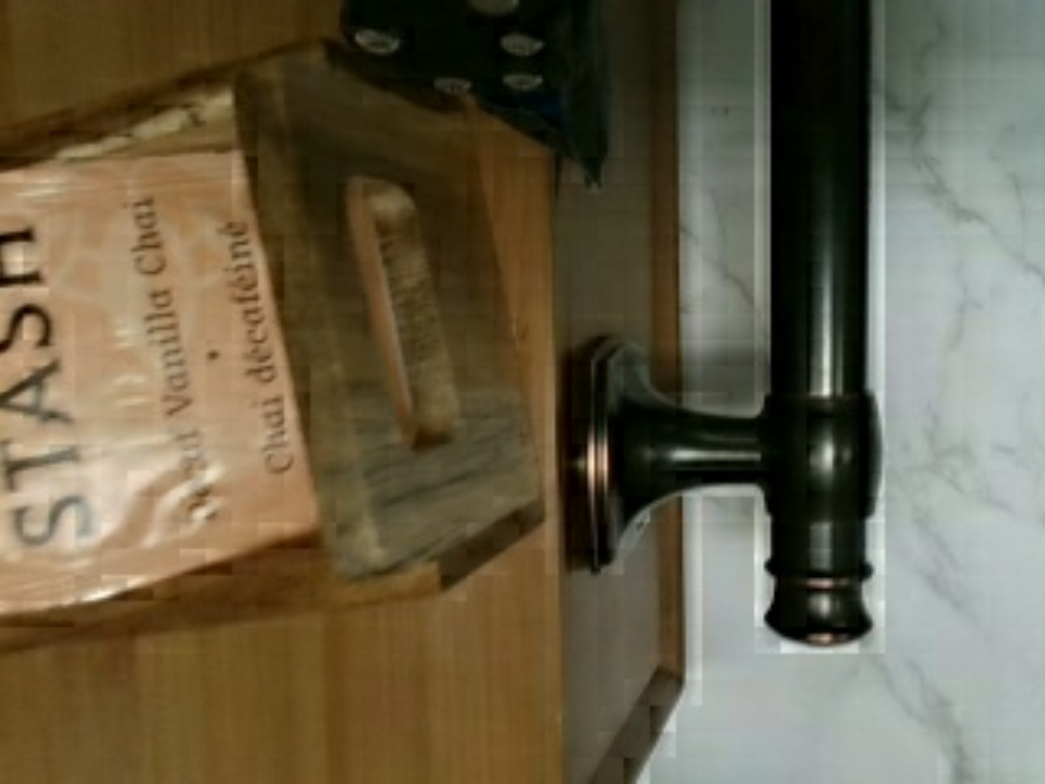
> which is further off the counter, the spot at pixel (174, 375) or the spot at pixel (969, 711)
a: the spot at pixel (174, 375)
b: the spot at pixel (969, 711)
a
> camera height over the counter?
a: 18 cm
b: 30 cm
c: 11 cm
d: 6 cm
b
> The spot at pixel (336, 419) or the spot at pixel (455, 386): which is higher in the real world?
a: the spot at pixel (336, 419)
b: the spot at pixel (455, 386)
a
